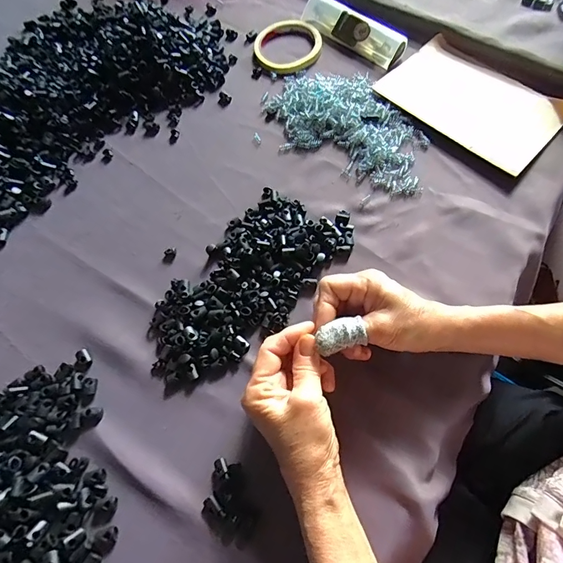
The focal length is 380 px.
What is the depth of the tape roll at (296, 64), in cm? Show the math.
Endpoints: (253, 47), (322, 47)
Actual size ~ 9.2 cm
Apparent size = 322 - 253 = 69 px
Depth = focal length * actual size / apparent size = 380 * 9.2 / 69 = 50.7 cm
